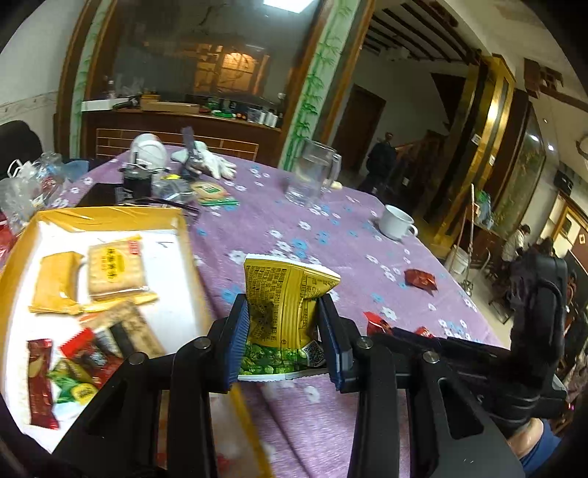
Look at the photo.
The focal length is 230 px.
### From pixel column 447, row 249, how far is pixel column 324, row 110? [centimeters] Just the number.
198.3

### Which of pixel column 324, row 110 and pixel column 303, row 260 is at the front, depth-wise?
pixel column 303, row 260

### Work out how far pixel column 461, row 241 is from pixel column 303, row 260. [centimeters] Just the number.
253.8

### Compute the depth of pixel column 246, row 387 in camera coordinates. [centimeters] Just the number.
16.0

